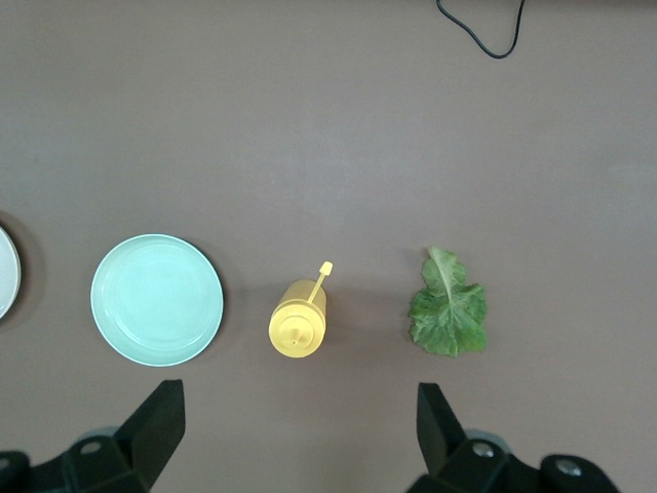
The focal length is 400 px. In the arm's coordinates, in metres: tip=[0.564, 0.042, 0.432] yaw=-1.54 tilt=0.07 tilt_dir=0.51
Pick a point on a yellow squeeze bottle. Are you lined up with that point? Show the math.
Yellow squeeze bottle: at (298, 324)
Spot straight below the gripper: (331, 273)
Gap right in the picture ≈ -0.031 m
Gap up in the picture ≈ -0.035 m
Picture right, in the arm's axes = (cos(yaw), sin(yaw)) = (cos(-1.54), sin(-1.54)) = (0.031, -1.000)
Picture up, in the arm's axes = (-sin(yaw), cos(yaw)) = (1.000, 0.031)
Move = gap right × picture right + gap up × picture up = -0.031 × (0.031, -1.000) + (-0.035) × (1.000, 0.031) = (-0.036, 0.030) m
Target = tip + move = (0.564, 0.042) + (-0.036, 0.030) = (0.528, 0.072) m
Distance to move = √((-0.036)² + 0.030²) = 0.047 m
Lined up (within 0.02 m)? 0.047 ≥ 0.02, so no
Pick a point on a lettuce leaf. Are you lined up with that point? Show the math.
Lettuce leaf: at (448, 310)
Spot straight below the gripper: (331, 273)
Gap right in the picture ≈ 0.169 m
Gap up in the picture ≈ -0.053 m
Picture right, in the arm's axes = (cos(yaw), sin(yaw)) = (cos(-1.54), sin(-1.54)) = (0.031, -1.000)
Picture up, in the arm's axes = (-sin(yaw), cos(yaw)) = (1.000, 0.031)
Move = gap right × picture right + gap up × picture up = 0.169 × (0.031, -1.000) + (-0.053) × (1.000, 0.031) = (-0.048, -0.171) m
Target = tip + move = (0.564, 0.042) + (-0.048, -0.171) = (0.516, -0.129) m
Distance to move = √((-0.048)² + (-0.171)²) = 0.178 m
Lined up (within 0.02 m)? 0.178 ≥ 0.02, so no
